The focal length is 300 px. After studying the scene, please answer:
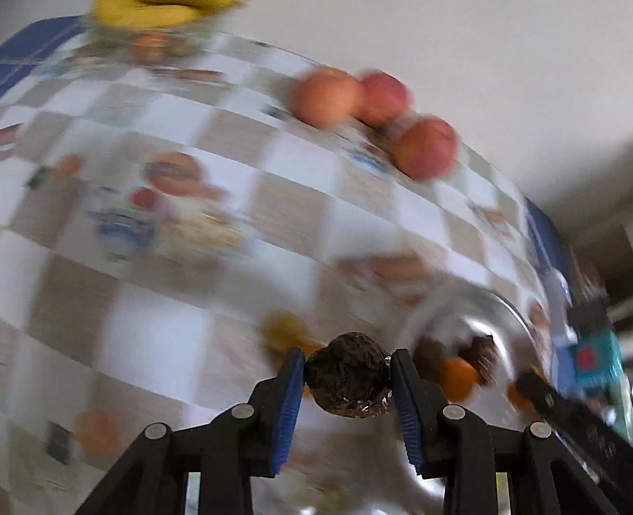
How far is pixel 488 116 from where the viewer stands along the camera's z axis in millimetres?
381

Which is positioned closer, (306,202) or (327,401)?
(327,401)

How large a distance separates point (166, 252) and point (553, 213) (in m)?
0.715

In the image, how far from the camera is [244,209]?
0.732ft

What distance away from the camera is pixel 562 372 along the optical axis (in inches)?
12.03

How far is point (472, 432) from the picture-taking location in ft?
0.191

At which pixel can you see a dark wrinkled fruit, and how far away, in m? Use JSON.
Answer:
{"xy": [349, 374], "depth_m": 0.103}

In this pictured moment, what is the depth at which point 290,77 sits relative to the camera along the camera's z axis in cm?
33.1

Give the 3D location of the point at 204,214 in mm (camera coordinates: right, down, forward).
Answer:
(-84, -32, 209)

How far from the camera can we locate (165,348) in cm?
16.2

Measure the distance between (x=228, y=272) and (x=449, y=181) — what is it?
1.037ft

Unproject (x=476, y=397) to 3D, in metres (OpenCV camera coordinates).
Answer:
(0.154, 0.135, 0.234)

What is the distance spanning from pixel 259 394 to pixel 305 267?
142mm

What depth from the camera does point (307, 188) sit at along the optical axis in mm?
251

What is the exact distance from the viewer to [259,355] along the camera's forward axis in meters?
0.184

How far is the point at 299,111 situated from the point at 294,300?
0.638ft

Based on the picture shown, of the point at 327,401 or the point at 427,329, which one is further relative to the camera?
the point at 427,329

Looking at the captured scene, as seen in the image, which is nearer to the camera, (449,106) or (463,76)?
(463,76)
